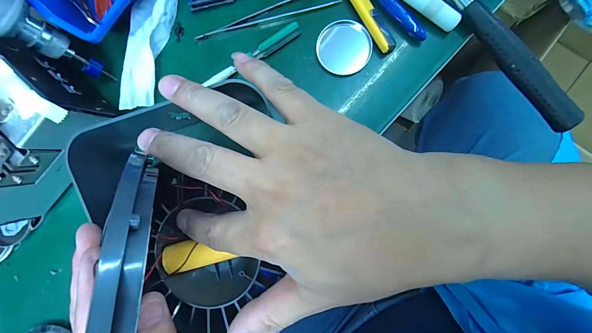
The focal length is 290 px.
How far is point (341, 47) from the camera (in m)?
0.254
